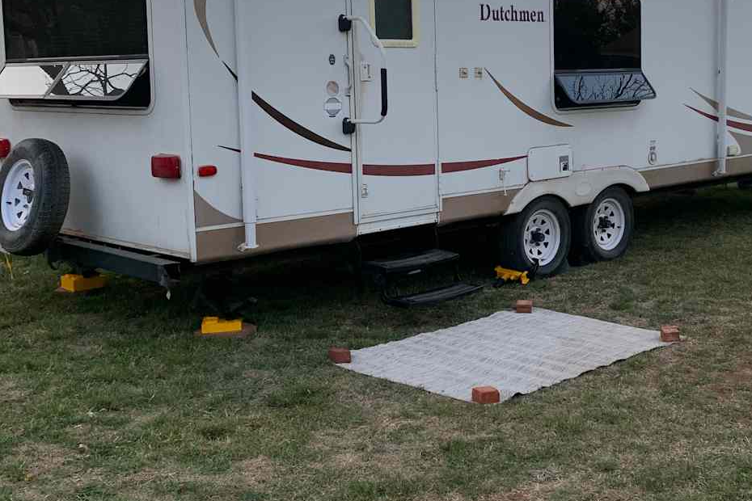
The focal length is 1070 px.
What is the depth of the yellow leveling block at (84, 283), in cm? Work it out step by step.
Opposite edges: (58, 282), (104, 285)
Actual size: about 31.9 cm
Size in pixels = sqrt((104 - 58)^2 + (285 - 282)^2) = 46 px
Depth = focal length * actual size / size in pixels = 1070 * 31.9 / 46 = 742.0 cm
